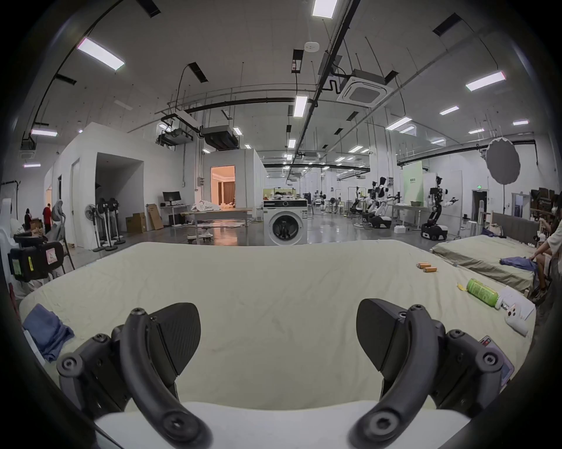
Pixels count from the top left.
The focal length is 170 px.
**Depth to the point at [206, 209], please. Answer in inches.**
84.8in

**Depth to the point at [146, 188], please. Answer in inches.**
165.7in

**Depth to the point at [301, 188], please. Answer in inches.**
321.7in

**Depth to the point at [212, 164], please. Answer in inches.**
260.9in

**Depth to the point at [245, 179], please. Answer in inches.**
266.9in

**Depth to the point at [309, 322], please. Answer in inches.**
14.2in

